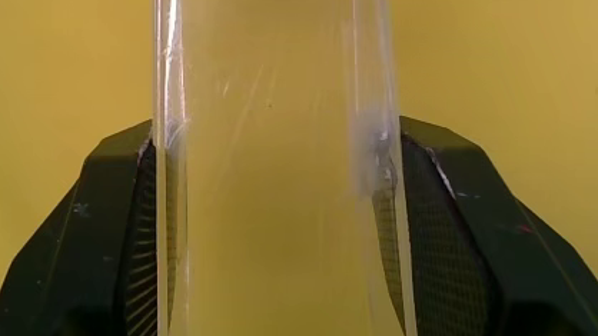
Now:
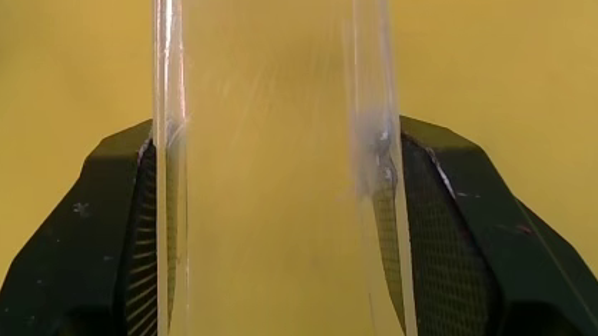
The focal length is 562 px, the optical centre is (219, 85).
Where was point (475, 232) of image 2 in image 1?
on the gripper
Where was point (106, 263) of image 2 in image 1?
on the gripper
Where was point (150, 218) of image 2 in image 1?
on the gripper
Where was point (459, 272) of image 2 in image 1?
on the gripper
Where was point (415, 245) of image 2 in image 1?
on the gripper
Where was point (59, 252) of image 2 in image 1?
on the gripper
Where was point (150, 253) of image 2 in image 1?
on the gripper
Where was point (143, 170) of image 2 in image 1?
on the gripper
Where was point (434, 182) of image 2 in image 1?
on the gripper
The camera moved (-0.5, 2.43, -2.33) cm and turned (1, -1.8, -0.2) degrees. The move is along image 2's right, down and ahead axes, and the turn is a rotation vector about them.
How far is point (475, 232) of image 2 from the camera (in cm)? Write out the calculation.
Match in image 1: it moves with the camera, so can't triangulate
Estimated depth ≈ 6.3 cm
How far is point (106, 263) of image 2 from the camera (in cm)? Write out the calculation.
Match in image 1: it moves with the camera, so can't triangulate
Estimated depth ≈ 6.2 cm
